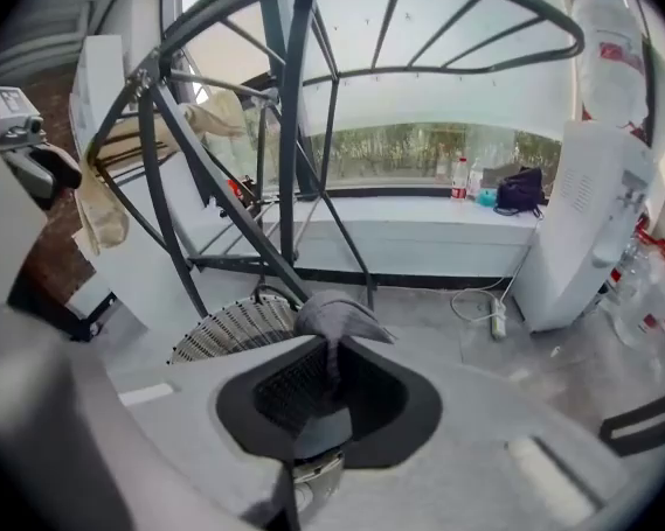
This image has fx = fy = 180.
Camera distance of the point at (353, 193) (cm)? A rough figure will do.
Approximately 94 cm.
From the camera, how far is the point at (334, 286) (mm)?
Approximately 1013 mm.
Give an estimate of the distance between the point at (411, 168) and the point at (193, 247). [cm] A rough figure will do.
Approximately 161 cm.
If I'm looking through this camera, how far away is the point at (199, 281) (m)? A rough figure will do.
Approximately 1.14 m.
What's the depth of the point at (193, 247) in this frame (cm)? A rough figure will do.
Approximately 118 cm.
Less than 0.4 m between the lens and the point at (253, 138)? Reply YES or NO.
NO.
